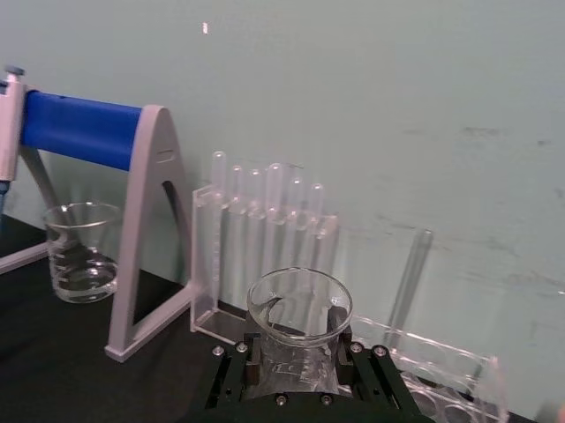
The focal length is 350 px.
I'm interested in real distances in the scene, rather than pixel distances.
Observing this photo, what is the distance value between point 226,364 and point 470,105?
299 millimetres

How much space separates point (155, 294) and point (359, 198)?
0.33 meters

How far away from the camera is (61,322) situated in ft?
1.41

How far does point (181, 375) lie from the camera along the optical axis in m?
0.37

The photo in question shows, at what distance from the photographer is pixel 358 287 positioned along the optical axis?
1.336 ft

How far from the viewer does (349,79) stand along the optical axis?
13.59 inches

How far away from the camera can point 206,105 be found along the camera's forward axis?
427 mm

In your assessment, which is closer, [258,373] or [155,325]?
[258,373]

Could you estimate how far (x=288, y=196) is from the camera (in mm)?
354

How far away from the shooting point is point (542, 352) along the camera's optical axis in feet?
1.12

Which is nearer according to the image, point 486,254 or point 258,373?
point 258,373

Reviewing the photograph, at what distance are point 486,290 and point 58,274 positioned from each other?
0.51 m

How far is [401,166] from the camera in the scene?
34.7 centimetres

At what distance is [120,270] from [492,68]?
15.89 inches

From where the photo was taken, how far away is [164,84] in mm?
445

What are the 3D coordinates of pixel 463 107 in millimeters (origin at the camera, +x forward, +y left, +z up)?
(309, -164, 94)

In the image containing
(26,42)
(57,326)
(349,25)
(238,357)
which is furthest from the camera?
(26,42)

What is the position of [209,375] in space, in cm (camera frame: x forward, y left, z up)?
(12.5, 2.5, -5.9)

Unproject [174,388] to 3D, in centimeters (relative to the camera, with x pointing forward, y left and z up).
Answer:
(35.5, 10.9, -18.2)

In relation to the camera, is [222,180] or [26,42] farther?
[26,42]

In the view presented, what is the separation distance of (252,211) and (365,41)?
7.88 inches

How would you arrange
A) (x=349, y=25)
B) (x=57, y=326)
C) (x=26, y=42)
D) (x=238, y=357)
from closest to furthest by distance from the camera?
(x=238, y=357) < (x=349, y=25) < (x=57, y=326) < (x=26, y=42)

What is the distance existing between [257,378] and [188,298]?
0.37 m
